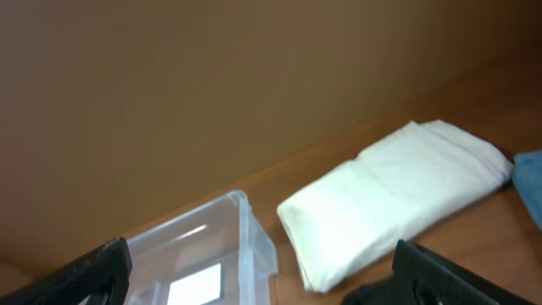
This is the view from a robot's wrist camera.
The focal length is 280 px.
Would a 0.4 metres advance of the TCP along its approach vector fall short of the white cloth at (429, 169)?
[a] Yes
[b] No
[b]
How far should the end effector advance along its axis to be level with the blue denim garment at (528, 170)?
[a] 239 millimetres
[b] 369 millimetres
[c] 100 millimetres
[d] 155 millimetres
[a]
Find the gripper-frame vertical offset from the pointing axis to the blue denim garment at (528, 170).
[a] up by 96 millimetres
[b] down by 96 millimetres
[b]
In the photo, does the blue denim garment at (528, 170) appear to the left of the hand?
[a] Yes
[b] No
[b]
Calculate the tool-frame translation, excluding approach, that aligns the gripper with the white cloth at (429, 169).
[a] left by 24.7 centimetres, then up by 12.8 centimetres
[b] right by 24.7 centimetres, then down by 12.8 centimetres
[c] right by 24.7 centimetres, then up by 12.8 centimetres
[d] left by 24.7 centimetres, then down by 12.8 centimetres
[b]
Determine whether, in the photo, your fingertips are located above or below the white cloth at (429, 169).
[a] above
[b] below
[b]
